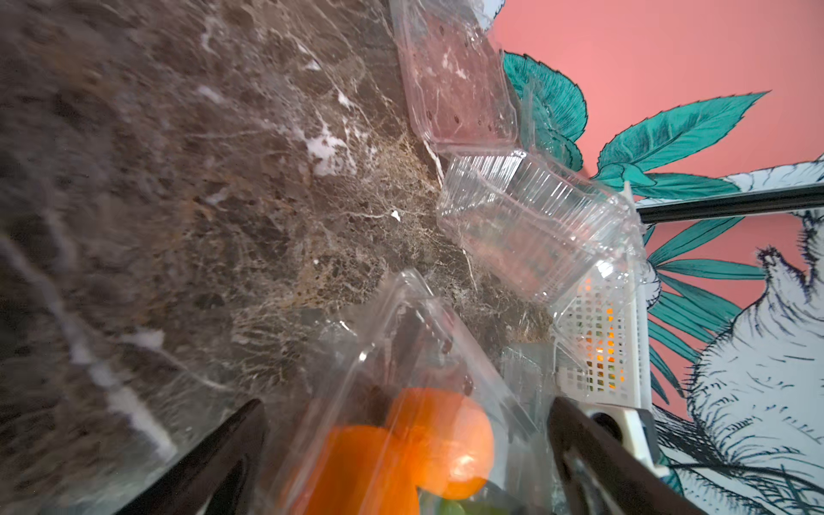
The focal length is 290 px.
Question: Does aligning the hand with the container near column 461, row 111 involve moving right? Reply YES or NO.
Answer: YES

Question: After going 160 mm forward, am I still short of the container near column 461, row 111? Reply YES or NO.
Answer: YES

Question: What's the vertical misalignment between the gripper heading and the container near column 461, row 111, seen in the wrist cam? Use millimeters.
Answer: up 73 mm

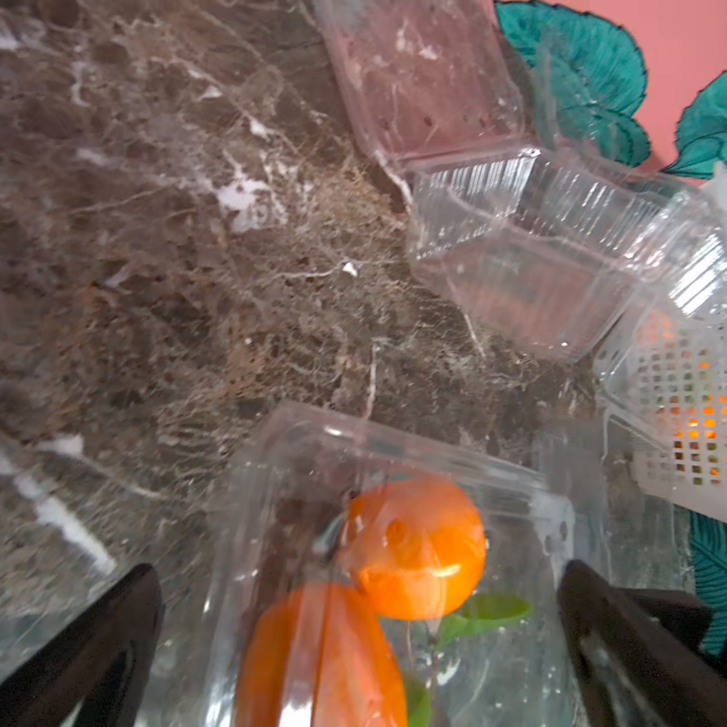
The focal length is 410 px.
Question: Does aligning the hand with the container near column 320, row 460 involve moving right? Reply YES or NO.
Answer: NO

Question: After going 70 mm forward, am I still short of the container near column 320, row 460? Reply YES or NO.
Answer: YES

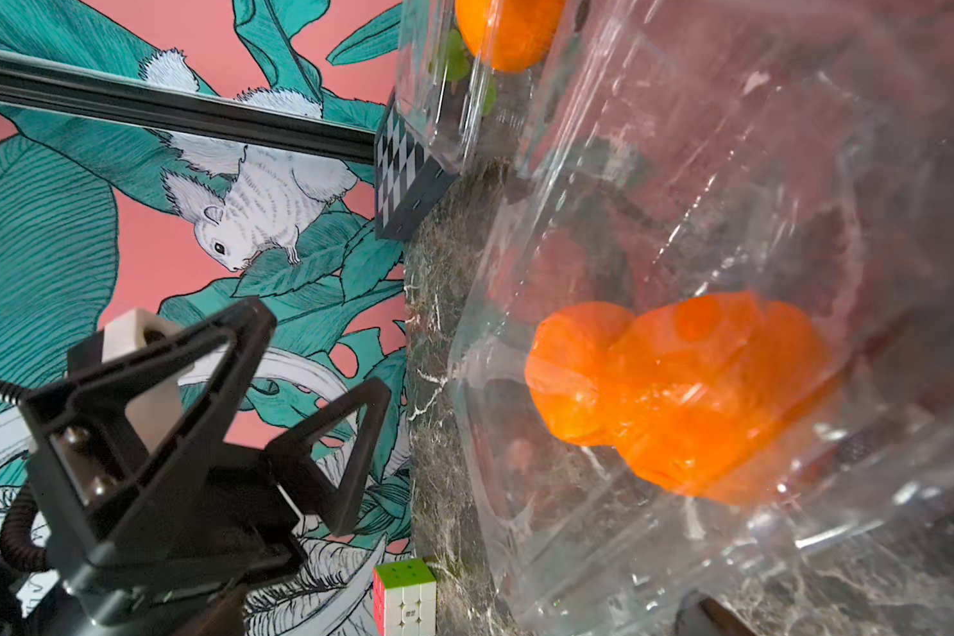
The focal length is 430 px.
Question: Does aligning the hand with the container near column 798, row 162 involve moving right? Reply YES or NO.
Answer: YES

Question: After going 44 mm forward, am I still short of the container near column 798, row 162? Reply YES or NO.
Answer: YES

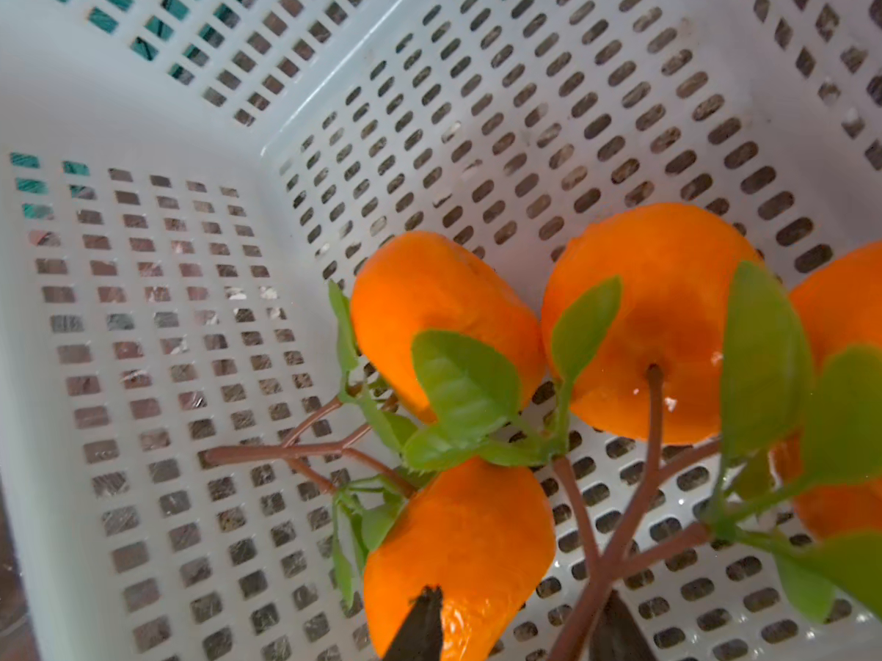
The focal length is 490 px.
Question: Does aligning the hand with the orange near column 471, row 540 involve moving right? Reply YES or NO.
Answer: NO

Question: After going 300 mm forward, am I still short of the white perforated basket near column 241, row 78? Reply YES or NO.
Answer: NO

